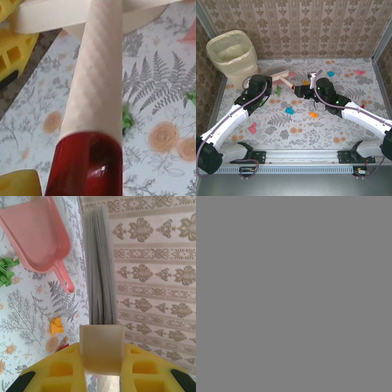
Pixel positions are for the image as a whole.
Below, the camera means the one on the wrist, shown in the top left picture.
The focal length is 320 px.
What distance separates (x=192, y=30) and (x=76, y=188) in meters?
0.399

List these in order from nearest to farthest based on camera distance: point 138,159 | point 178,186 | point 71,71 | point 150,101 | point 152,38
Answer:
point 178,186 → point 138,159 → point 150,101 → point 152,38 → point 71,71

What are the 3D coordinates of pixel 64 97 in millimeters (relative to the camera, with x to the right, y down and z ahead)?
(-55, -2, 562)

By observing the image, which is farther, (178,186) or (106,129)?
(178,186)

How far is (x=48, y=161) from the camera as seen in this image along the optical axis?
1.672 ft

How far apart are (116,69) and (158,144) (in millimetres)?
280

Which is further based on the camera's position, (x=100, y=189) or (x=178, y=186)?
(x=178, y=186)

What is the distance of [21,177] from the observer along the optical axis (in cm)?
9.1

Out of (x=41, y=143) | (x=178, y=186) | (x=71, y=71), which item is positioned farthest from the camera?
(x=71, y=71)

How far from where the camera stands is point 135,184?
39.6 centimetres

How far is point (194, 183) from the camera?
0.349 metres

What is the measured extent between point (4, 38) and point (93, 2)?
6.6cm

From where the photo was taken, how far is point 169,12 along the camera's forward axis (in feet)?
1.647

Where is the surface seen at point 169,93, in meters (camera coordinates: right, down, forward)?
(0.095, -0.006, 0.426)

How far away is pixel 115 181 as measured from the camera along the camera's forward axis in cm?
10.5

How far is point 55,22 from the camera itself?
21.1 centimetres

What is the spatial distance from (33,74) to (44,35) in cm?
10.8

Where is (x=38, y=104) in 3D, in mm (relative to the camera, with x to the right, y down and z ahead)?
(-106, 11, 600)

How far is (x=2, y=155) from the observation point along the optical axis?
23.40 inches

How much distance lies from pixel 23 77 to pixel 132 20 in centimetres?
28.7

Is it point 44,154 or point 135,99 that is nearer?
point 135,99

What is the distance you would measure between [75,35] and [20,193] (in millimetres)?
507

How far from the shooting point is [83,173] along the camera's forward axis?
0.099 m
